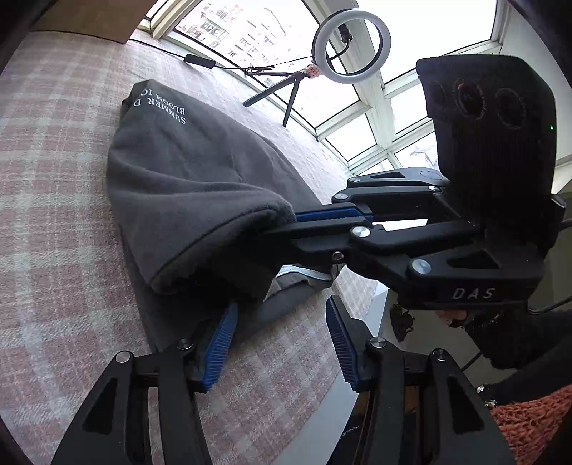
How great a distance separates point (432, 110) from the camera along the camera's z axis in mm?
84

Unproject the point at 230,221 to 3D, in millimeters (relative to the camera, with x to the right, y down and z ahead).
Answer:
(-23, -8, 99)

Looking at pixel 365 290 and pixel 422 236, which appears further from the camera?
pixel 365 290

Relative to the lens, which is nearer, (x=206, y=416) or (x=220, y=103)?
(x=206, y=416)

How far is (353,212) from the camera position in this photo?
118 mm

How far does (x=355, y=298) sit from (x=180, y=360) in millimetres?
401

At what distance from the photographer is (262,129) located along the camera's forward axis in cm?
44.2

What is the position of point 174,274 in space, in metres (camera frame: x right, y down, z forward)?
(-0.055, 0.018, 0.102)

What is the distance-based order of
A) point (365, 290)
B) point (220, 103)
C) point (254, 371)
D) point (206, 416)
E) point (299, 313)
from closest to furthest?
point (206, 416), point (254, 371), point (299, 313), point (220, 103), point (365, 290)

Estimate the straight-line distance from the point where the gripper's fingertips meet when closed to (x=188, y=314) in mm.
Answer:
66

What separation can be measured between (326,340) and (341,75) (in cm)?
61.6

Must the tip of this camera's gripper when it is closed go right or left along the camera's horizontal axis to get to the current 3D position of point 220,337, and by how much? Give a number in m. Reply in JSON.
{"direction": "left", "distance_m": 0.025}

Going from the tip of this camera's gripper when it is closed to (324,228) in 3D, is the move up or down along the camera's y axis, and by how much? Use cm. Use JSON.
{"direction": "up", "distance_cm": 4.0}

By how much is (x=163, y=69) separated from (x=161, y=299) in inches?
14.33

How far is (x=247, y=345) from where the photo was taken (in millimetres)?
177

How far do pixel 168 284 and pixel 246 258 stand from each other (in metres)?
0.046

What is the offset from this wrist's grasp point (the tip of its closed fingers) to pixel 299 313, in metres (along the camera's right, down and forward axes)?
(0.022, 0.054, 0.123)

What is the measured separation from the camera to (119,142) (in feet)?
0.398

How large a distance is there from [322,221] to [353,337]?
0.057 meters

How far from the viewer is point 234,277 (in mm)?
136

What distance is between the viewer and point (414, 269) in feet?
0.238

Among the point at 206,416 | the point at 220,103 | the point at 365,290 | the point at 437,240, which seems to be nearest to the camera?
the point at 437,240

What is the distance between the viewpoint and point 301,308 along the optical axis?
10.35 inches

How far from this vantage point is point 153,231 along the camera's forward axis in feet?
0.335

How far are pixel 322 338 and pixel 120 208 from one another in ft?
0.878

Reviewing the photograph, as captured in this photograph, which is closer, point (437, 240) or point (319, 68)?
point (437, 240)

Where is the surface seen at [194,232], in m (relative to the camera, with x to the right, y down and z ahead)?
(-0.040, -0.003, 0.098)
